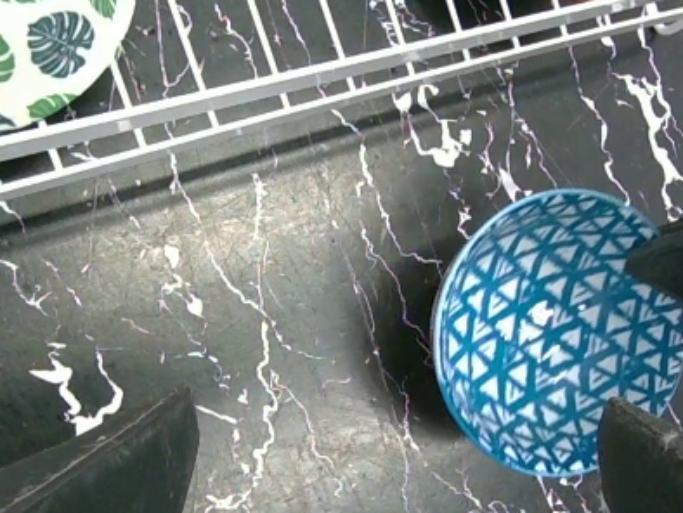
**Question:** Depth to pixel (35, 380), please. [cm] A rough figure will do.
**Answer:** Approximately 26 centimetres.

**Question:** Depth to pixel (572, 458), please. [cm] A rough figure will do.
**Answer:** Approximately 27 centimetres.

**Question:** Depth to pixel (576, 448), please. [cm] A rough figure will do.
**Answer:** Approximately 28 centimetres.

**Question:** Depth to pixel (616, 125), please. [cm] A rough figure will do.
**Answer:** Approximately 36 centimetres.

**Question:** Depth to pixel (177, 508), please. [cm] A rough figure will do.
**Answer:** Approximately 14 centimetres.

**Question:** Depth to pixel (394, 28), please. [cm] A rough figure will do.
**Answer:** Approximately 32 centimetres.

